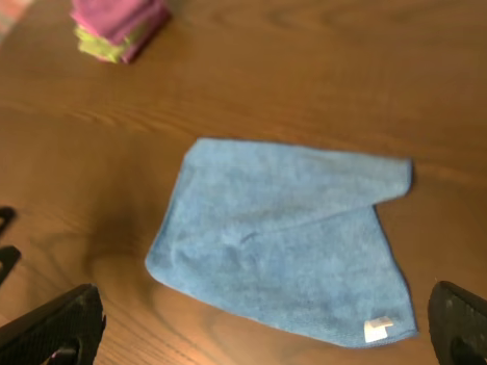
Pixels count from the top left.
- Moving left or right — which one takes the gripper away from the cloth at (271,249)?
= left
- From the camera's view, is my hand to the left of the small white tag? Return a boolean.
= true
- quick one: in the image, would the cloth at (271,249) go down or up to get to the small white tag?
= down
